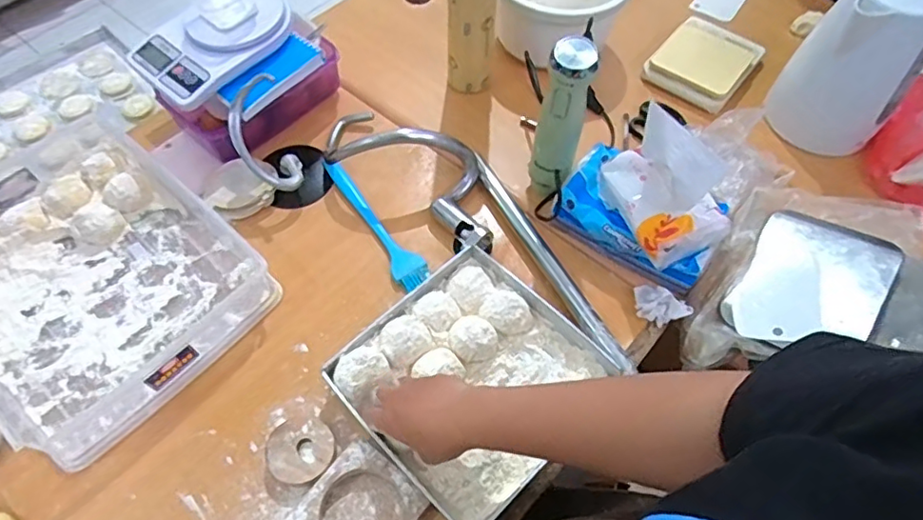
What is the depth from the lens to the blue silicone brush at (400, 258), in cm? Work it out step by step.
Edges: (323, 163), (426, 280)
Real size across the line of sight ~ 19.6 cm
Size in the image = sqrt((426 - 323)**2 + (280 - 163)**2) = 156 px
Focal length ~ 580 px
Distance = focal length * real size / size in the image = 580 * 19.6 / 156 = 72.9 cm
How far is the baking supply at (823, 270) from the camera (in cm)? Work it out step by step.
Edges: (748, 266), (882, 310)
Real size across the line of sight ~ 15.5 cm
Size in the image = sqrt((882 - 748)**2 + (310 - 266)**2) = 141 px
Distance = focal length * real size / size in the image = 580 * 15.5 / 141 = 63.8 cm
